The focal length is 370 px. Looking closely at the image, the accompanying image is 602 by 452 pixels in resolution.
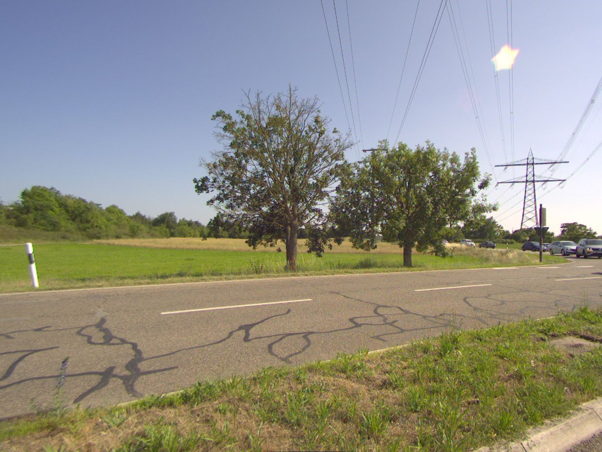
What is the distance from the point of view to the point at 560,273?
12950mm

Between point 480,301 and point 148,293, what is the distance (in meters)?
6.96

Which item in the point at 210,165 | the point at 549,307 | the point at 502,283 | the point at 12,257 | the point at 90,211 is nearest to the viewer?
the point at 549,307

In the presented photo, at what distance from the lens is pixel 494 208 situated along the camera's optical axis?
1765 cm

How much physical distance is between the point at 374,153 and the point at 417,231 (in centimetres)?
375

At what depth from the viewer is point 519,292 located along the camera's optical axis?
876 cm

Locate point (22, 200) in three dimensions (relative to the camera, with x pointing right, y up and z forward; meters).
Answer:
(-47.83, 4.16, 65.86)

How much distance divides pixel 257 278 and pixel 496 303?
19.6ft

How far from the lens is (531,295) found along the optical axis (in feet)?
26.8

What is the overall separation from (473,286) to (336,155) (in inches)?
335

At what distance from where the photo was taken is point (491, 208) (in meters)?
17.7

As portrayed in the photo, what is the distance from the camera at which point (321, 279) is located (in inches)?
405

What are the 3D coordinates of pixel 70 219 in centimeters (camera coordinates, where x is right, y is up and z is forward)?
(-4604, 130, 7618)

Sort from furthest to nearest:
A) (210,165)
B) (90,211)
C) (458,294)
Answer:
(90,211)
(210,165)
(458,294)

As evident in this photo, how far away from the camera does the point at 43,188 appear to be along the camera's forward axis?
236ft

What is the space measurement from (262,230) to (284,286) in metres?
7.60

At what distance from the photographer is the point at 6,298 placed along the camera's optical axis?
7299mm

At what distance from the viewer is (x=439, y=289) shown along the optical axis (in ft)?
29.6

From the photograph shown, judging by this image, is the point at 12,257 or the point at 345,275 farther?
the point at 12,257

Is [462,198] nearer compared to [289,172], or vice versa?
[289,172]

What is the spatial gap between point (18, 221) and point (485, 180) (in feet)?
235

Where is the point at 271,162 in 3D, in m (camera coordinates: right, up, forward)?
(-1.06, 2.25, 13.61)

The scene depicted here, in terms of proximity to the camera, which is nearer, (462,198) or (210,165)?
(210,165)
